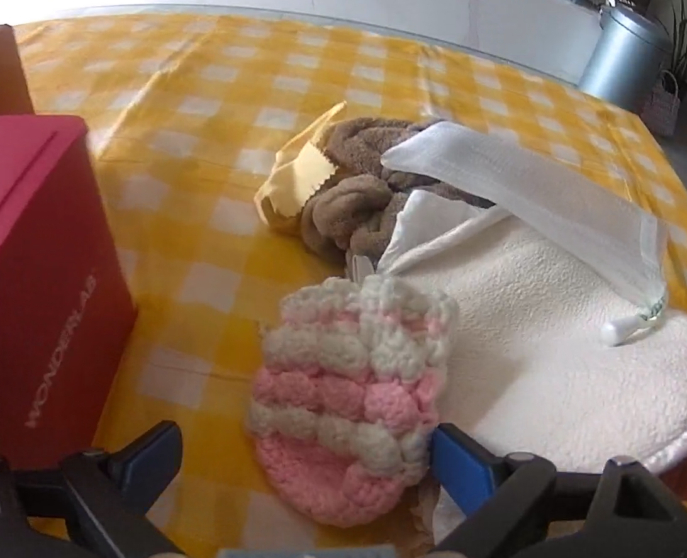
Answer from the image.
Prompt: Where in the image do you see the white terry cloth, and how far from the camera (in metres)? Not visible? Then just say "NOT_FOUND".
Response: [555, 334], 0.181 metres

Prompt: Give a pixel on the brown fuzzy cloth, and its distance along the optical axis in metres. Not visible? Then just say "NOT_FOUND".
Response: [353, 208], 0.224 metres

Prompt: Give the pixel coordinates of a yellow cloth. Not visible? Then just say "NOT_FOUND".
Response: [297, 189]

